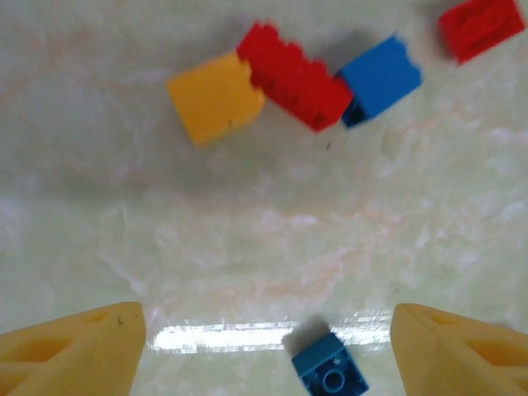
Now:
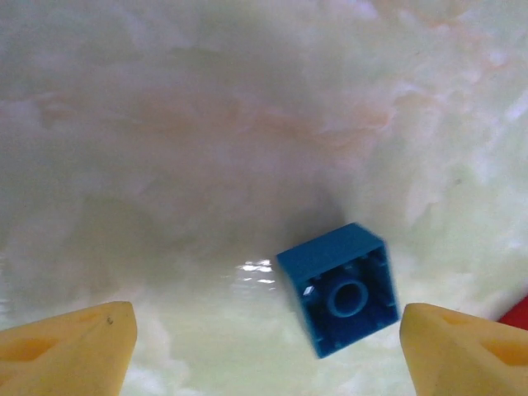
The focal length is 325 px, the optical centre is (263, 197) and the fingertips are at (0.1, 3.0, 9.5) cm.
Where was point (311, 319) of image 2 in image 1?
[312, 394]
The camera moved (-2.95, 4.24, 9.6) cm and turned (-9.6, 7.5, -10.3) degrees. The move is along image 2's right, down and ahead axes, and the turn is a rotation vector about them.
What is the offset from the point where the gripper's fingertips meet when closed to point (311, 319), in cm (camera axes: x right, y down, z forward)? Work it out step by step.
Same point in image 1: (312, 394)
Lens distortion: small
With the camera's turn undone = (312, 394) rotated by (9.6, -7.5, 10.3) degrees = (239, 327)
Shift in x = 239 − 311 = -72 px
Pixels from centre = 239 − 263 = -24 px
Depth = (focal length × move right − pixels from centre × move ahead) / shift = (325 × (-2.95) − (-24) × 9.6) / (-72) = (-958.75 − (-230.4)) / (-72) = -728.35 / (-72) = 10.1 cm
Right of the camera = (x − centre x) × depth / focal length = (311 − 263) × 10.1 / 325 = 1.5 cm
Down from the camera = (y − centre y) × depth / focal length = (319 − 197) × 10.1 / 325 = 3.8 cm
Offset = (right, down, depth) − fingertips = (1.5, 3.8, 10.1) − (0.1, 3.0, 9.5) = (1.4, 0.8, 0.6) cm
Between the fingers? maybe
